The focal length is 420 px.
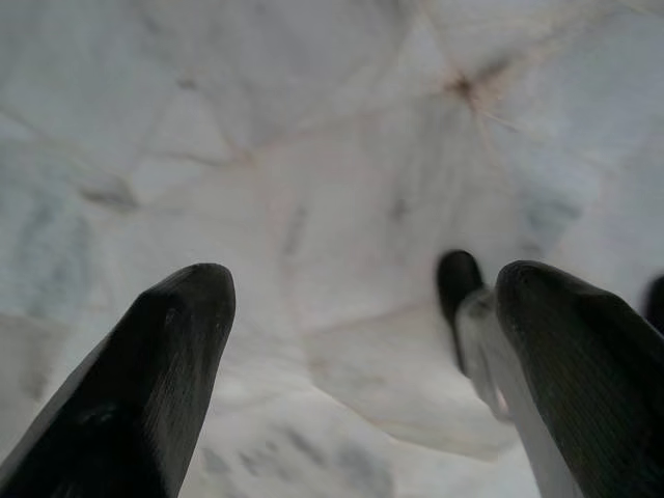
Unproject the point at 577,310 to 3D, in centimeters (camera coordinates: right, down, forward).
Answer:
(4.2, 1.1, 7.2)

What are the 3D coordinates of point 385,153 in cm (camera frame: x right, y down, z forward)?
(8.1, -15.2, 66.7)

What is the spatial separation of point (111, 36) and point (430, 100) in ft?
2.127

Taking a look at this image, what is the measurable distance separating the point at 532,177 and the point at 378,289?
0.289m

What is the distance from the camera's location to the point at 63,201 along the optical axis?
83.2 centimetres

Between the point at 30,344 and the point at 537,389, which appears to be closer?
the point at 537,389

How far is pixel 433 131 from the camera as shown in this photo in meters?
0.656

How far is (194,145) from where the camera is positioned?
78.0cm

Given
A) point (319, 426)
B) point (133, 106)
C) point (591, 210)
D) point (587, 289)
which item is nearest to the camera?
point (587, 289)

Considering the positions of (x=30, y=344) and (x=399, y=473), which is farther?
(x=30, y=344)

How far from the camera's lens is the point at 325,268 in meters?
0.680

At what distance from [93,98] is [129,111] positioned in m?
0.085

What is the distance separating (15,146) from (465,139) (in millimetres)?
879

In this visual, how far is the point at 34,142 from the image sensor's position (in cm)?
84.7

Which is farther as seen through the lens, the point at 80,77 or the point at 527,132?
the point at 80,77

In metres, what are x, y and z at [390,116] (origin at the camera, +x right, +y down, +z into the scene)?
(0.089, -0.210, 0.668)

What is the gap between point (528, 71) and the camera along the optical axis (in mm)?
638

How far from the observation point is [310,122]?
694 millimetres

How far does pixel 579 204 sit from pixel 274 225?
471 millimetres

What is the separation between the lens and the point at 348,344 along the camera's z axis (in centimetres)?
67.3

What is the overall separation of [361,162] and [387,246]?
0.141 meters

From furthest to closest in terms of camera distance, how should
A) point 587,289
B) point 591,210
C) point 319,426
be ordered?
point 319,426
point 591,210
point 587,289

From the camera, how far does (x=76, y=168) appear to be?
83.1cm
